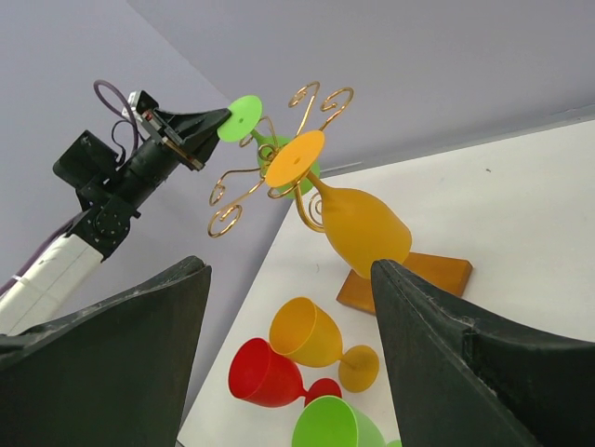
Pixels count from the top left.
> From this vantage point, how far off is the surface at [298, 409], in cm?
Close to 60.8 cm.
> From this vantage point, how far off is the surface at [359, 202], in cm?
Close to 39.7 cm.
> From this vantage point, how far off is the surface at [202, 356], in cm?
Close to 85.5 cm.
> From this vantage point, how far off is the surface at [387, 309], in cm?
Close to 12.8 cm.
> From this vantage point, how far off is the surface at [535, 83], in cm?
Close to 58.9 cm.
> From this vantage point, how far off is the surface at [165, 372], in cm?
Close to 10.1 cm.
